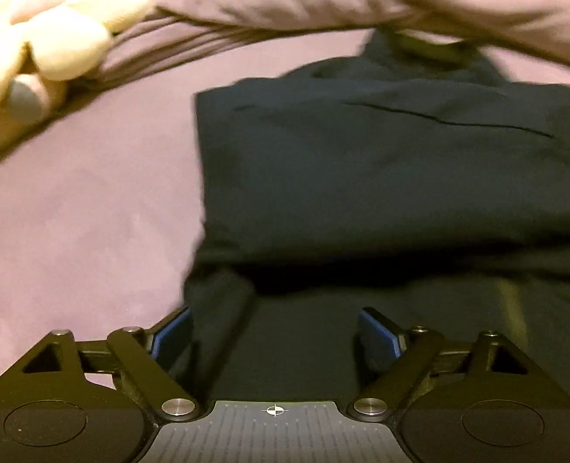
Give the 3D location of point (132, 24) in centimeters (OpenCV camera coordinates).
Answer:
(-28.9, -40.0, 48.4)

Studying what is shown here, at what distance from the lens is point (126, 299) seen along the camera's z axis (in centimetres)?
23.1

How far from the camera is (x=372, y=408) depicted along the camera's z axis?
0.06 m

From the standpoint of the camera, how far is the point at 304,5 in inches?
17.90

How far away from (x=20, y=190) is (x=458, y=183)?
0.53 metres

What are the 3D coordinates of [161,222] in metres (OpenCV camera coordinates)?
(-0.110, -0.008, 0.278)

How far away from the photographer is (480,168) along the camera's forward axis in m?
0.19

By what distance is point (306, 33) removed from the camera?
496 mm

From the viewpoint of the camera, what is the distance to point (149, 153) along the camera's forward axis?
13.60 inches

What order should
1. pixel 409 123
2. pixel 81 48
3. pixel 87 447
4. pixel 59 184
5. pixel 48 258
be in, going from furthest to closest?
1. pixel 81 48
2. pixel 59 184
3. pixel 48 258
4. pixel 409 123
5. pixel 87 447

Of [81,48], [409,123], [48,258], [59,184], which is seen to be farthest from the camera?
[81,48]

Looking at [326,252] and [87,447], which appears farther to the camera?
[326,252]

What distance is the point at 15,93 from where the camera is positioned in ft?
1.27

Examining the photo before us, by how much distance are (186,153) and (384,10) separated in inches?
16.57

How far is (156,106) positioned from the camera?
1.380 ft

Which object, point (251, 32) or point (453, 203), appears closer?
point (453, 203)

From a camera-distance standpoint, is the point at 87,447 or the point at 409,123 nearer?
the point at 87,447

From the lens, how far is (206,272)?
0.20 meters

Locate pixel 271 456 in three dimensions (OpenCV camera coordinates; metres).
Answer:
(-0.002, 0.040, 0.048)

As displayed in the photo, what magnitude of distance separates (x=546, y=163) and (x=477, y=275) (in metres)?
0.12

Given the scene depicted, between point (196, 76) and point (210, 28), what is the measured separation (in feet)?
0.37

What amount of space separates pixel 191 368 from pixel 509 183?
9.13 inches

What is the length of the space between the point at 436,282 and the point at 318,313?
76 mm
